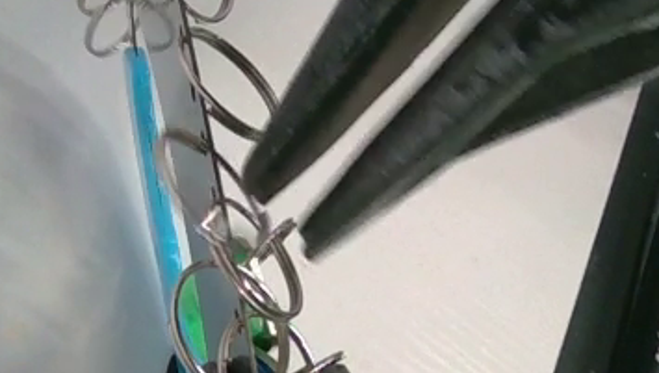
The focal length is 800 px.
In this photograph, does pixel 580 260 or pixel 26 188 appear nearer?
pixel 26 188

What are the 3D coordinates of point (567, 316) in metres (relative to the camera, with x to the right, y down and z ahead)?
(0.093, 0.052, 0.315)

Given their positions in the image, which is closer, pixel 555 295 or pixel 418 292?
pixel 418 292

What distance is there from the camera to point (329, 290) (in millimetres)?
270

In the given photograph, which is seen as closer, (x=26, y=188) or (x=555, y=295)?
(x=26, y=188)

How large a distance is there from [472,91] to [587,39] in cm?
1.4

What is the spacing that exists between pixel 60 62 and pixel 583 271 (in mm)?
223

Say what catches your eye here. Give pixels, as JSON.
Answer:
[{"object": "blue band", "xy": [143, 154]}]

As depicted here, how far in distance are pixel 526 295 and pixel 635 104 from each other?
0.15 metres

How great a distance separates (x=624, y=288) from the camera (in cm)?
35.4

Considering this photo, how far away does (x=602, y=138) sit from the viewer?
0.39 metres

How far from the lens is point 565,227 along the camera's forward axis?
34.1 cm

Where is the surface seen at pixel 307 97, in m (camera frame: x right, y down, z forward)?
(-0.003, -0.013, 0.120)

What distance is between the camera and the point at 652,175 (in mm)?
406

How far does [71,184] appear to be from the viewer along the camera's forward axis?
0.810 feet

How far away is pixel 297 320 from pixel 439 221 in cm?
7.9

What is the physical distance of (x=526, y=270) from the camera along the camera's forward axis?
31.8 cm

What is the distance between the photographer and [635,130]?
1.359 feet
